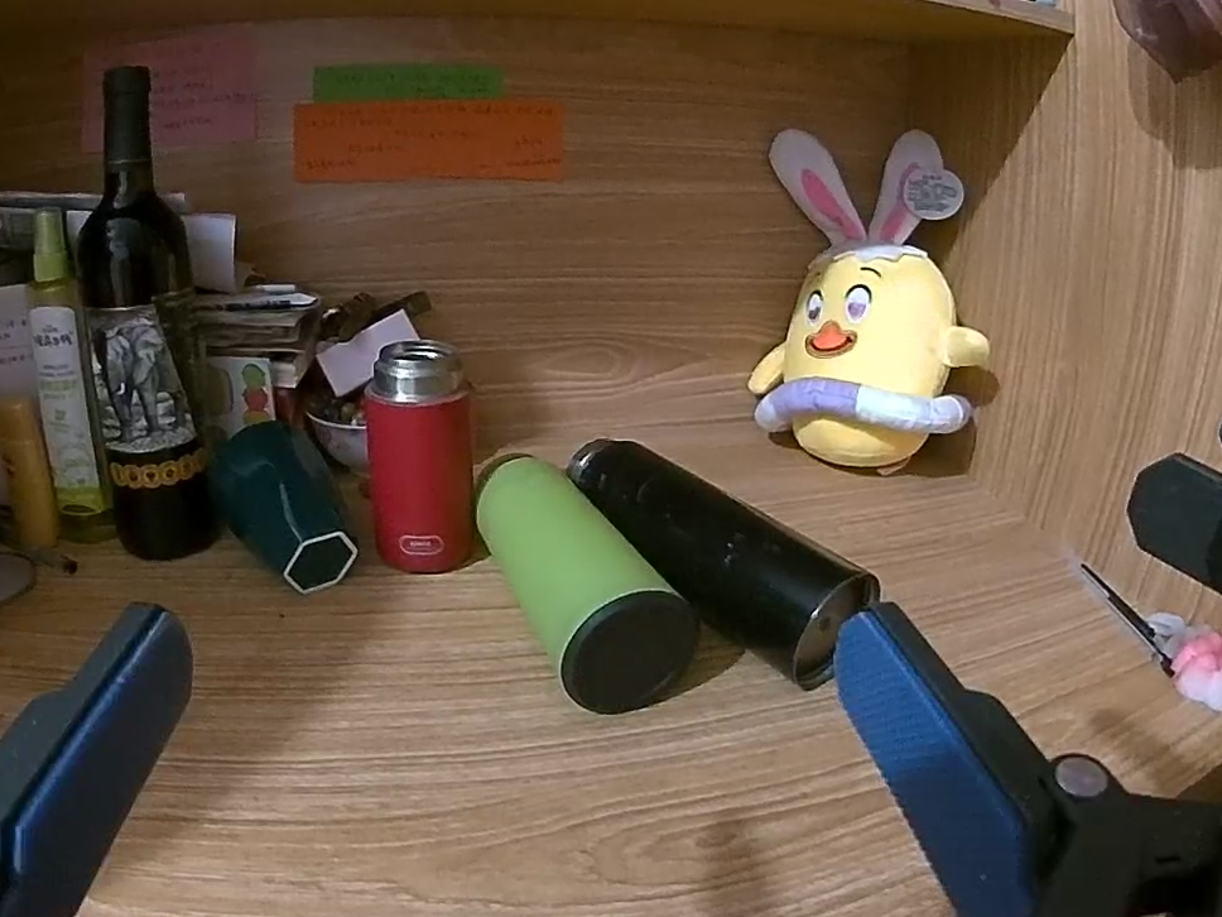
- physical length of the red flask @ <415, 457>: 14 cm
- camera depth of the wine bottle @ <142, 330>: 40 cm
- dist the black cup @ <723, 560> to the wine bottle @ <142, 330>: 34 cm
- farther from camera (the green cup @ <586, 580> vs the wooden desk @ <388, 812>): the green cup
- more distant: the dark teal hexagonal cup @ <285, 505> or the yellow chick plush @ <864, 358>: the yellow chick plush
